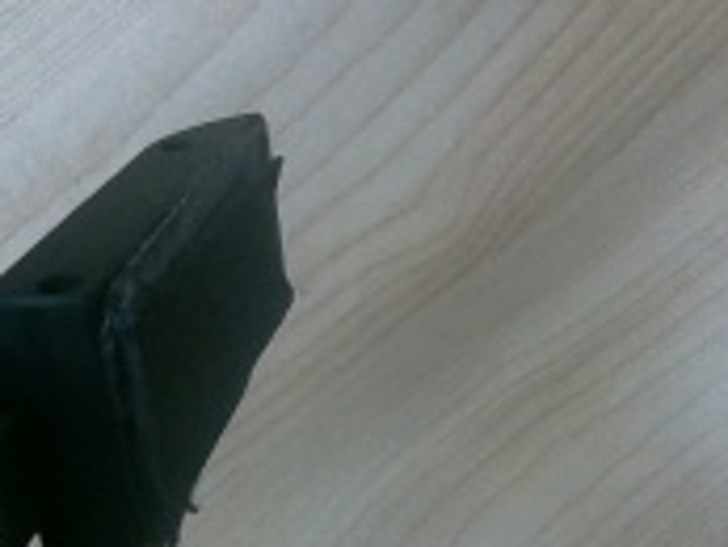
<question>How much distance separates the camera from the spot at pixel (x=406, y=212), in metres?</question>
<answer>0.192 m</answer>
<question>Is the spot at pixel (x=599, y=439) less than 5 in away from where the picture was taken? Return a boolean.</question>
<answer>false</answer>
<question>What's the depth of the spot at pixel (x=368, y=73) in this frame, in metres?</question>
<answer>0.193 m</answer>
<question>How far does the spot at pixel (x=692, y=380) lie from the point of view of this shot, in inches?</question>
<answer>7.1 in</answer>
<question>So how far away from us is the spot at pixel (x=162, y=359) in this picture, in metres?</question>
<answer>0.082 m</answer>
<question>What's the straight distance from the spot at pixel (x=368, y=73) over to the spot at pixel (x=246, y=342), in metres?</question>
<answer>0.105 m</answer>
